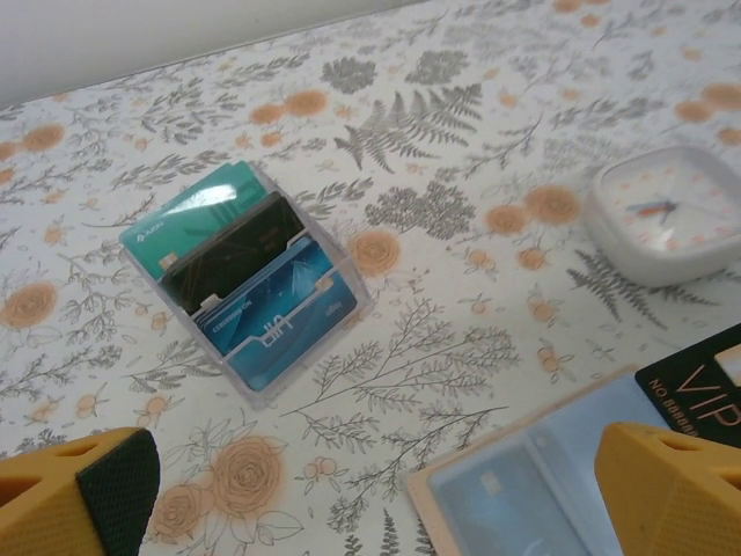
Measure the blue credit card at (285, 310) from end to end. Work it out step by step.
Real size ≈ 8.4 cm
Opposite edges: (229, 355), (335, 272)
Size in the image = √((335 - 229)² + (355 - 272)²) = 135 px
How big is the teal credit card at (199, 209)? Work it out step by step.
Real size ≈ 9.3 cm
Opposite edges: (136, 259), (250, 169)
Size in the image = √((250 - 136)² + (259 - 169)²) = 145 px
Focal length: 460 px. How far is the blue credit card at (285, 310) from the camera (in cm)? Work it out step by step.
Distance = focal length · real size / size in the image = 460 · 8.4 / 135 = 28.6 cm
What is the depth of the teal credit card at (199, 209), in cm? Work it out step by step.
Distance = focal length · real size / size in the image = 460 · 9.3 / 145 = 29.5 cm
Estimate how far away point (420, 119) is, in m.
0.422
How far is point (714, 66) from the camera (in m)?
0.433
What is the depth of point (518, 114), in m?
0.416
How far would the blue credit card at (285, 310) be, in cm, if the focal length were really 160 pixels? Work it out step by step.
Distance = focal length · real size / size in the image = 160 · 8.4 / 135 = 10.0 cm
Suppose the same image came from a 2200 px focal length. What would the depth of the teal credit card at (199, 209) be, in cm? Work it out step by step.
Distance = focal length · real size / size in the image = 2200 · 9.3 / 145 = 141.1 cm
